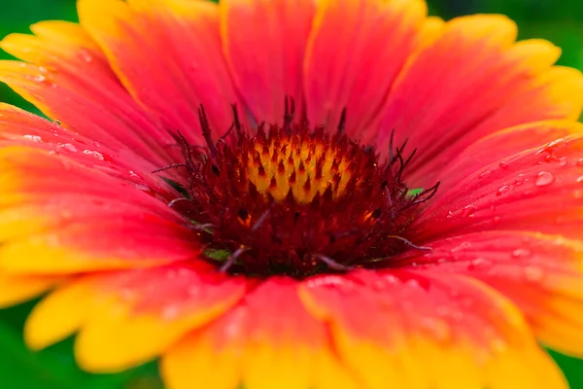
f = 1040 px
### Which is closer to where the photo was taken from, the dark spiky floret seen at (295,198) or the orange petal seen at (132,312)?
The orange petal is in front.

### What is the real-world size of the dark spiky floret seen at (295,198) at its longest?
Roughly 0.030 m.

